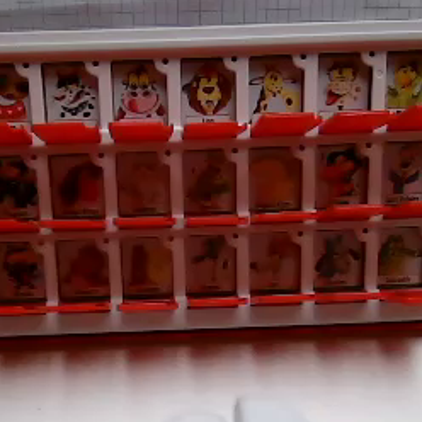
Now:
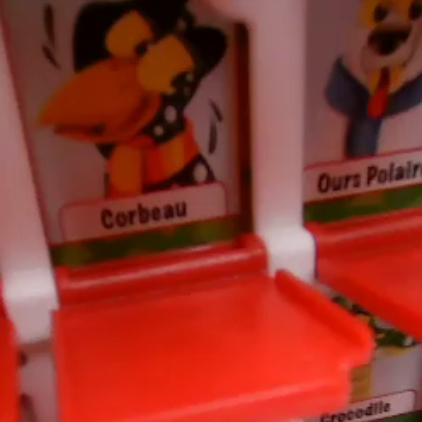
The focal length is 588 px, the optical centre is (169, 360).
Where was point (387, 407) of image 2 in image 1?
[409, 279]
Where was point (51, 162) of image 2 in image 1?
[318, 186]
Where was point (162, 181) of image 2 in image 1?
[344, 193]
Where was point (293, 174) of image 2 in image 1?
[378, 192]
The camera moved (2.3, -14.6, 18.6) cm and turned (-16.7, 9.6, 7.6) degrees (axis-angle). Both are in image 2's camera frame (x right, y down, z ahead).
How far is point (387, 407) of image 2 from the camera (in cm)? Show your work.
In image 1: (409, 279)
Lens distortion: small
Without the rotation = (409, 279) rotated by (16.7, -9.6, -7.6) degrees = (292, 74)
Shift in y = 74 - 407 = -333 px
Pixels from centre = 74 - 360 = -286 px
Depth = (focal length * move down - pixels from centre * move ahead) / shift = (588 * (-14.6) - (-286) * 18.6) / (-333) = (-8584.8 - (-5319.6)) / (-333) = -3265.2 / (-333) = 9.8 cm
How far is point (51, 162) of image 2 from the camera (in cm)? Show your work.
In image 1: (318, 186)
Lens distortion: small
Without the rotation = (318, 186) rotated by (16.7, -9.6, -7.6) degrees = (191, -31)
Shift in y = -31 - 162 = -193 px
Pixels from centre = -31 - 360 = -391 px
Depth = (focal length * move down - pixels from centre * move ahead) / shift = (588 * (-14.6) - (-391) * 18.6) / (-193) = (-8584.8 - (-7272.6)) / (-193) = -1312.2 / (-193) = 6.8 cm
